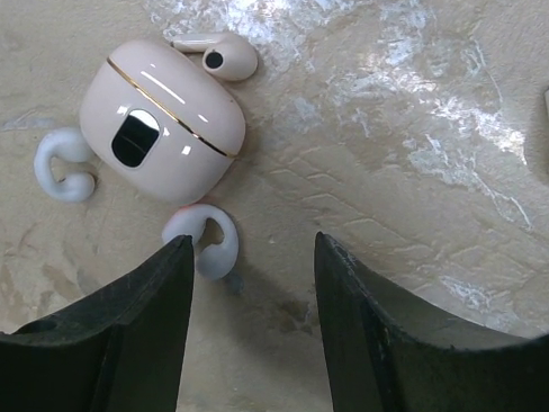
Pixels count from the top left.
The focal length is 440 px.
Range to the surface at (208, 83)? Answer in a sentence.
The surface at (208, 83) is at a depth of 13.5 centimetres.
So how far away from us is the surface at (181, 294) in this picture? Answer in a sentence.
The distance between the lens and the surface at (181, 294) is 12.2 centimetres.
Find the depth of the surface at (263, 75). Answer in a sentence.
From the lens, the surface at (263, 75) is about 15.0 centimetres away.
